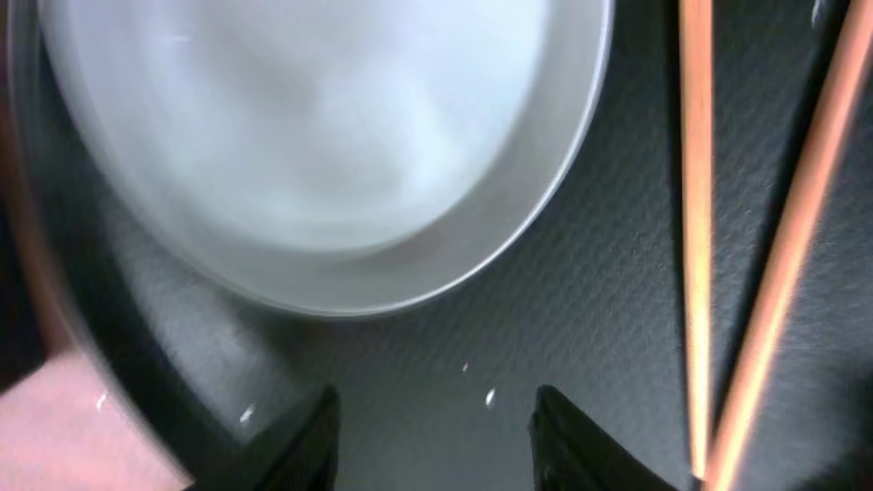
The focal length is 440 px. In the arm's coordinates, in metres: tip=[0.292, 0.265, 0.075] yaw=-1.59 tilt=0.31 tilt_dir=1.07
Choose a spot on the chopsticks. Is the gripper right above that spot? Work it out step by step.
Chopsticks: pixel (696, 217)
Going straight down, the gripper lands at: (490, 277)
Gap right in the picture ≈ 0.065 m
Gap up in the picture ≈ 0.028 m
Picture right, in the arm's axes = (cos(yaw), sin(yaw)) = (cos(-1.59), sin(-1.59)) = (-0.019, -1.000)
Picture up, in the arm's axes = (-sin(yaw), cos(yaw)) = (1.000, -0.019)
Move = gap right × picture right + gap up × picture up = 0.065 × (-0.019, -1.000) + 0.028 × (1.000, -0.019) = (0.027, -0.066) m
Goal = tip + move = (0.292, 0.265) + (0.027, -0.066) = (0.319, 0.199) m
Length of the move = √(0.027² + (-0.066)²) = 0.071 m
Lined up (within 0.02 m)? 0.071 ≥ 0.02, so no
